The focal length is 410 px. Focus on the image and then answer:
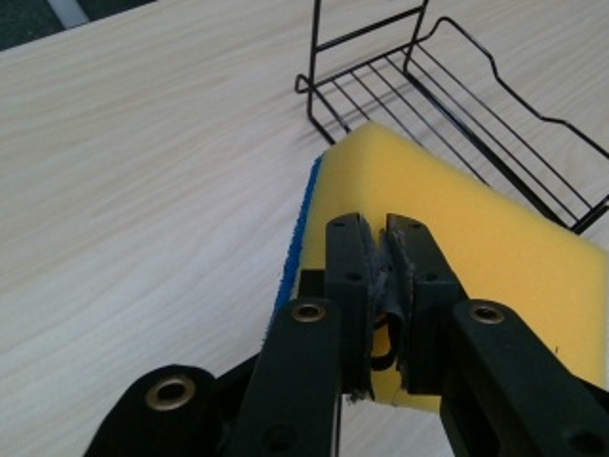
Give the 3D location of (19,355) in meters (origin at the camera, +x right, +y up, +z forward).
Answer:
(-0.162, -0.073, 0.250)

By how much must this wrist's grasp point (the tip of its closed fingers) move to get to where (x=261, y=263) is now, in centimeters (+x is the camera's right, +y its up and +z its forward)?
(-4.7, -1.6, 16.7)

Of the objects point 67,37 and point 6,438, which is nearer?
point 6,438

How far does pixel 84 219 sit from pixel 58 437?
0.431 ft

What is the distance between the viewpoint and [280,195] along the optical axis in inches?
11.94

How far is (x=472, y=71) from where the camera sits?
1.218ft

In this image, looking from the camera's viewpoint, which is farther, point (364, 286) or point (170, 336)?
point (170, 336)

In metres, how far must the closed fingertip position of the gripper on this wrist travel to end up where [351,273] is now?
0.033

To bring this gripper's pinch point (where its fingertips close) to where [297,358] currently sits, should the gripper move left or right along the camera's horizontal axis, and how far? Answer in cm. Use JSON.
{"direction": "left", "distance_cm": 2.0}

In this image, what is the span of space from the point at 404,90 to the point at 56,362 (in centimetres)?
32.2

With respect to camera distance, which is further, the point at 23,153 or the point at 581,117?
the point at 581,117

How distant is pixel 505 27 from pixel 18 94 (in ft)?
1.442

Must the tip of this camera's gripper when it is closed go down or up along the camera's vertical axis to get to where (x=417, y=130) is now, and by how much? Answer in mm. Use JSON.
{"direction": "up", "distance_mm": 89}

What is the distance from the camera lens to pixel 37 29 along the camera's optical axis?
1.323 meters

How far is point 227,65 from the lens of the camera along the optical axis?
1.174ft

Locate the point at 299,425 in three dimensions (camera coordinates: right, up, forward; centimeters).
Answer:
(0.0, -2.4, 5.0)

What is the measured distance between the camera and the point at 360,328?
3.11 inches

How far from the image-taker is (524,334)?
2.50 inches

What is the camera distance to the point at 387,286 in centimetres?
8.8

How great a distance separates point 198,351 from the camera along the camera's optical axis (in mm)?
253

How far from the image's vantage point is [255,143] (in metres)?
0.322

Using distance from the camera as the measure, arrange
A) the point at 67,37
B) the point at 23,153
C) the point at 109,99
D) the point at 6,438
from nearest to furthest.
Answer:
1. the point at 6,438
2. the point at 23,153
3. the point at 109,99
4. the point at 67,37

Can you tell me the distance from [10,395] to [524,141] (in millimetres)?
395

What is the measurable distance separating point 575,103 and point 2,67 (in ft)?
1.598

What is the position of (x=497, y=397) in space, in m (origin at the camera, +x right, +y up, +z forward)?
(0.027, -0.023, 0.055)

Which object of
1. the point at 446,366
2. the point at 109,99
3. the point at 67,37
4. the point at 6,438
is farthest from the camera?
the point at 67,37

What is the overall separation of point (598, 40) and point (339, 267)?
0.483 meters
